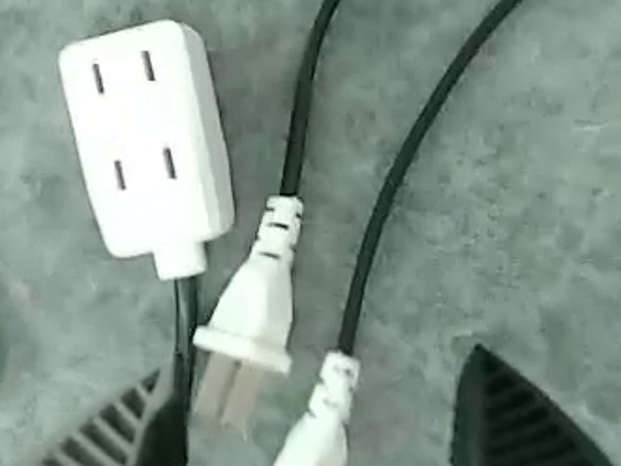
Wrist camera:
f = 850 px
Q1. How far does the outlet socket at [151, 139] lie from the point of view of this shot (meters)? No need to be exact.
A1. 0.17

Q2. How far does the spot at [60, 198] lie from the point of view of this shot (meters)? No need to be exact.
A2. 0.20

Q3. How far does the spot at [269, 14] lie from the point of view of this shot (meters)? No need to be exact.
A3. 0.19

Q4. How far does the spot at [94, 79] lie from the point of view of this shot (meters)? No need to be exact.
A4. 0.18

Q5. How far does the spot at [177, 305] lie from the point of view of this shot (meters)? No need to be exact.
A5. 0.19

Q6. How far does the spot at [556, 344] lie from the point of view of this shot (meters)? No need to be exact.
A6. 0.18

